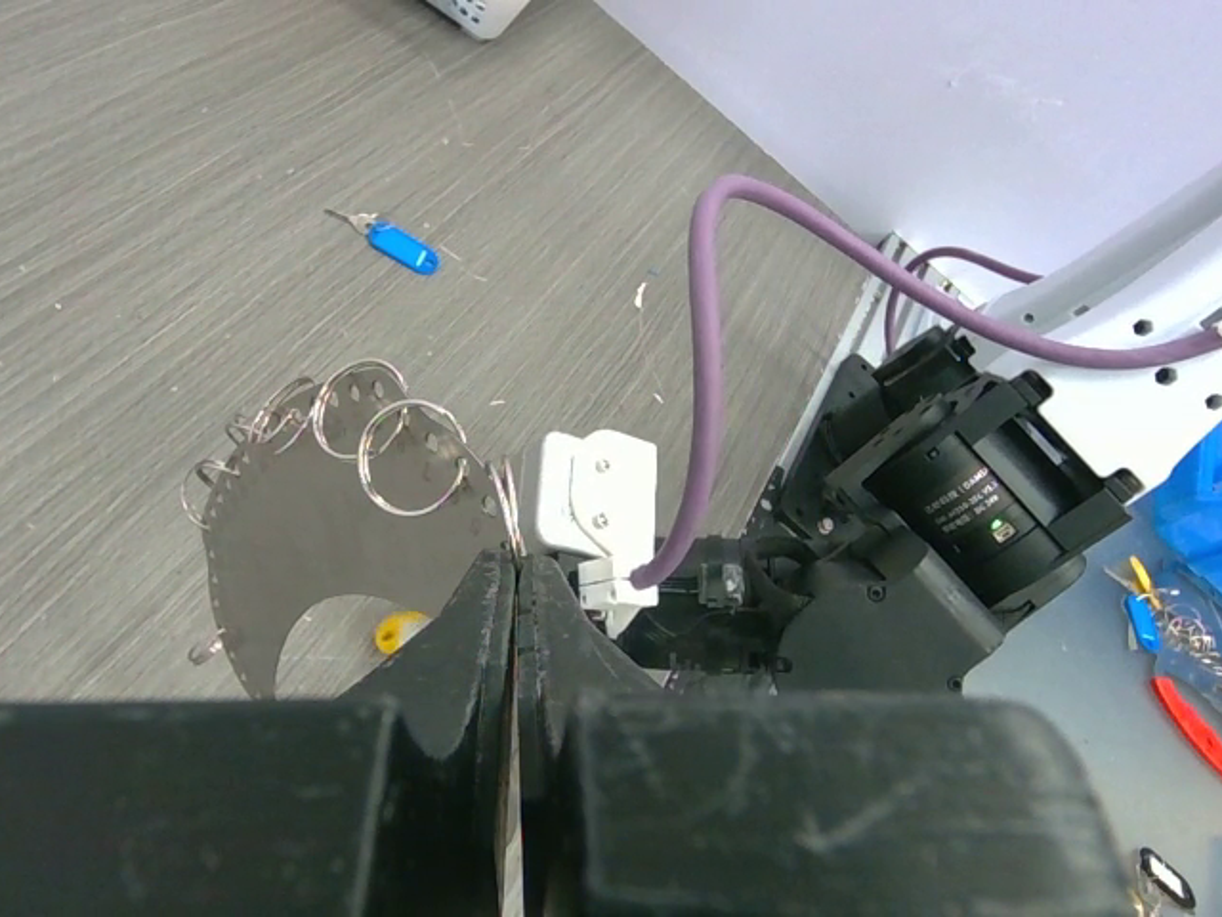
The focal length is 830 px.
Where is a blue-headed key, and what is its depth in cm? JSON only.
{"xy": [386, 237], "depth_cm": 52.6}
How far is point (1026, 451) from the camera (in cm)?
29.3
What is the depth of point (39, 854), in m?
0.03
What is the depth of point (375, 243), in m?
0.52
